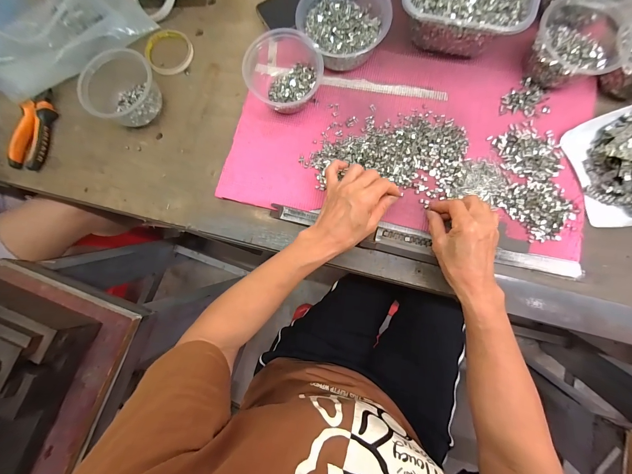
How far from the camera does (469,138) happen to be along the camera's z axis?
0.409 m

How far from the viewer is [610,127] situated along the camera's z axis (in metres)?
0.376

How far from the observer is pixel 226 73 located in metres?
0.472

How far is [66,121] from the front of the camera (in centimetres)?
47.2

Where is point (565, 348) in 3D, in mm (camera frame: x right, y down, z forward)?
(783, 351, 849)

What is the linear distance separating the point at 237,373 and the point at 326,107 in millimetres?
889

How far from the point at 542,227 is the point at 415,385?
362mm

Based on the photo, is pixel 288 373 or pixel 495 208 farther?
pixel 288 373

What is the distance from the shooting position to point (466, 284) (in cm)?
31.6

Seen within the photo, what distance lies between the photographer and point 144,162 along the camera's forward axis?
451 millimetres

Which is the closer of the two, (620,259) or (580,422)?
(620,259)

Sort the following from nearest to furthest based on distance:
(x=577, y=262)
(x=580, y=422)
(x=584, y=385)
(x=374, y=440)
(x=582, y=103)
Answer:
(x=374, y=440) → (x=577, y=262) → (x=582, y=103) → (x=580, y=422) → (x=584, y=385)

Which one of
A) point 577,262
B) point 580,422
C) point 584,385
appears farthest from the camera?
point 584,385

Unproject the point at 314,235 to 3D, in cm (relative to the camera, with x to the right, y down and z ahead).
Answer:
(-0.2, -0.2, 34.2)

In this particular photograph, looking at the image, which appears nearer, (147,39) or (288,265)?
(288,265)

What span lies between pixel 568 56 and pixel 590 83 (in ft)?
0.272

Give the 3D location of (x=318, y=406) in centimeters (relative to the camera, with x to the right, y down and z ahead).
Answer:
(0.3, 19.6, 31.3)

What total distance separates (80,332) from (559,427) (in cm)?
80.9

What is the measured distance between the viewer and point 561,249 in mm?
369

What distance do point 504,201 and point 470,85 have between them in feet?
0.625

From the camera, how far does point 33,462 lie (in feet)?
1.323

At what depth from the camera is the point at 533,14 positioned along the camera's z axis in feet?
1.151

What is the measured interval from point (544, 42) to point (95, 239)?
0.989 meters
